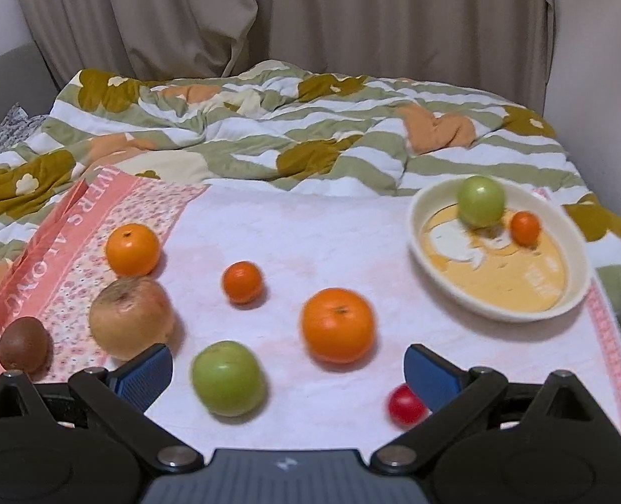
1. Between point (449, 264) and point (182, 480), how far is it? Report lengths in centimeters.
33 cm
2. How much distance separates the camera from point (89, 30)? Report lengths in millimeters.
1187 mm
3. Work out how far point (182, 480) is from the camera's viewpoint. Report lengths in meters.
0.05 m
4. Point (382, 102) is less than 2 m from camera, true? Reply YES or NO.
YES
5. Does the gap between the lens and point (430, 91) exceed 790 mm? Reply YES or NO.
YES
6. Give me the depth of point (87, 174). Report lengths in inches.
32 in
